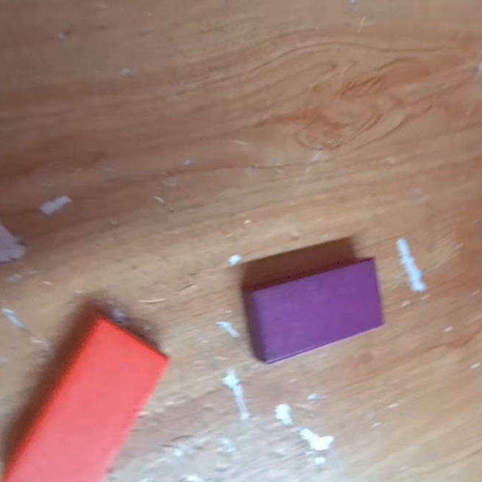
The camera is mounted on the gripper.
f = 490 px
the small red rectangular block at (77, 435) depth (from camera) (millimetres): 168
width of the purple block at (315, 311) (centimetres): 2.7
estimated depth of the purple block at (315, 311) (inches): 7.8
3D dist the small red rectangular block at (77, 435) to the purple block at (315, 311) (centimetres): 9.8
